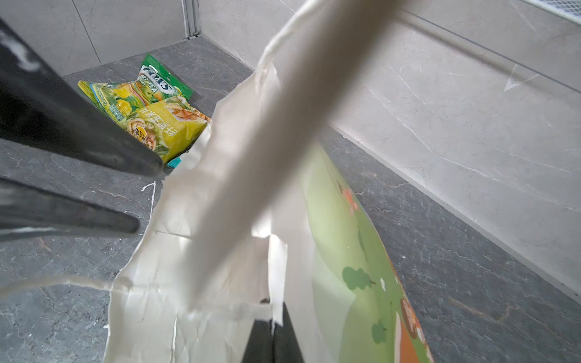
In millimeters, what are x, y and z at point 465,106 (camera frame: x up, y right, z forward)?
(118, 292, 392)

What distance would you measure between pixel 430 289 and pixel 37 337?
20.35 inches

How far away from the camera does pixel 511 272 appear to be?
0.410m

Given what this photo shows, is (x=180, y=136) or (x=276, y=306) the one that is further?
(x=180, y=136)

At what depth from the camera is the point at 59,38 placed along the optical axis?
0.456m

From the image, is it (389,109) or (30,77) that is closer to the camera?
(30,77)

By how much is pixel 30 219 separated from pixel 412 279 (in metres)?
0.425

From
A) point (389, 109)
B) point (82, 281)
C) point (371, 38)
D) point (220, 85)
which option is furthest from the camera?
point (220, 85)

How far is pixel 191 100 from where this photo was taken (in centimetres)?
47.5

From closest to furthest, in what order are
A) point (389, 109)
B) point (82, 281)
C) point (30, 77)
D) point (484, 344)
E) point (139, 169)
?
point (30, 77)
point (139, 169)
point (82, 281)
point (484, 344)
point (389, 109)

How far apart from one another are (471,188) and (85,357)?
0.640m

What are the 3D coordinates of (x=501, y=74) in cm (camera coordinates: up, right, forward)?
(14.7, 30.9, 34.9)

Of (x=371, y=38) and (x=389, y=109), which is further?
(x=389, y=109)

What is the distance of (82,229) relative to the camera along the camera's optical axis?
6.9 centimetres

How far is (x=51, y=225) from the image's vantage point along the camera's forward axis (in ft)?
0.213

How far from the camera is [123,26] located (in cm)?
53.8

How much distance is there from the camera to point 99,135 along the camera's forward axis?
0.074 m

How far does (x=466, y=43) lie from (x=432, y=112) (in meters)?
0.103

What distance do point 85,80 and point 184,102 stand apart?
237 millimetres

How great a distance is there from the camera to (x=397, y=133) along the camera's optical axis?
0.479 metres

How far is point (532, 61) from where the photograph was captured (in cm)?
32.7

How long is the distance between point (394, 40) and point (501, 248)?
42.1 centimetres

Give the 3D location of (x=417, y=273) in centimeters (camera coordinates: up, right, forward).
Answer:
(-14.0, 20.5, 36.6)
